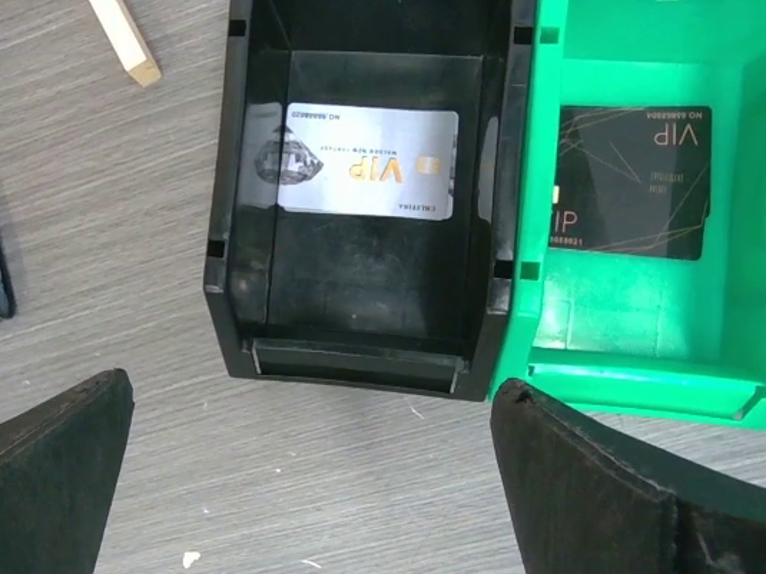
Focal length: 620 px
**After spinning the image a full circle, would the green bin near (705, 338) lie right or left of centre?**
right

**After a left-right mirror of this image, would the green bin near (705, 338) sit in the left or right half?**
left

